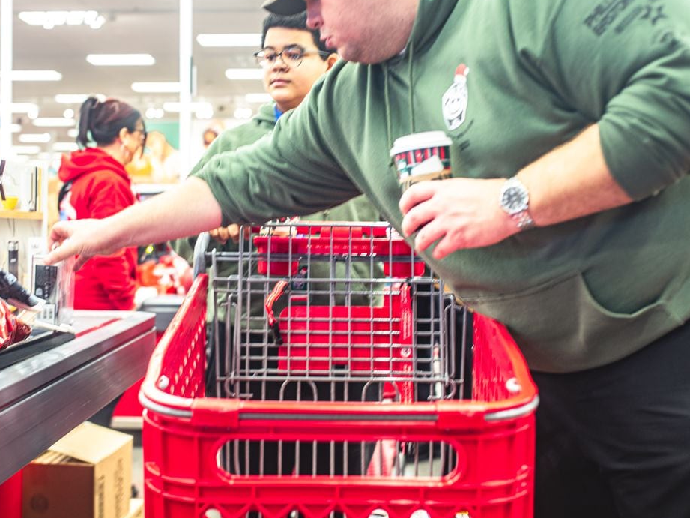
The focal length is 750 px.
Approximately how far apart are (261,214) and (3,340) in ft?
1.74

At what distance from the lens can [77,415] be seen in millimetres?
1523

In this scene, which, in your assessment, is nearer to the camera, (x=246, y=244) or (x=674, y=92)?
(x=674, y=92)

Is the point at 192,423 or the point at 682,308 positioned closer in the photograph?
the point at 192,423

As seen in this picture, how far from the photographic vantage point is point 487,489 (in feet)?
3.07

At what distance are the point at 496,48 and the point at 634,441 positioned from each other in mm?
649

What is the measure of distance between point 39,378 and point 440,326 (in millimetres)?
776

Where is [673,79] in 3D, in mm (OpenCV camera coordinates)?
(388, -213, 901)

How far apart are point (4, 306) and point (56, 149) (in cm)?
2695

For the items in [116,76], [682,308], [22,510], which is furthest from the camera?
[116,76]

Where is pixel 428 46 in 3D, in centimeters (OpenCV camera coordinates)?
(14, -35, 123)

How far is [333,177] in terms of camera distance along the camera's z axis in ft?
5.00

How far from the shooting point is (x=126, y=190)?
3.44 meters

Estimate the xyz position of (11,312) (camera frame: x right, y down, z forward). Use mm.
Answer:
(-643, 104, 1425)

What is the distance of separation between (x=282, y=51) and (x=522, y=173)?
1474 millimetres

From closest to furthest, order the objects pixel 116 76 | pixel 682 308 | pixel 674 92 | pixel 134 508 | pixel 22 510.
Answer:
pixel 674 92, pixel 682 308, pixel 22 510, pixel 134 508, pixel 116 76

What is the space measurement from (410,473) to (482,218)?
1834 mm

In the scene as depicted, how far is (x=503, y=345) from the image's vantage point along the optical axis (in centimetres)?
117

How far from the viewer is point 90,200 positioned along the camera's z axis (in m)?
3.34

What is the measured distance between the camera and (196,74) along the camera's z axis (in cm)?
1575

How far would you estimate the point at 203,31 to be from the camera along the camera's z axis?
12.2m

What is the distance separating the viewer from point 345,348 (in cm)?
167

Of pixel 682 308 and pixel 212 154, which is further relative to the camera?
pixel 212 154
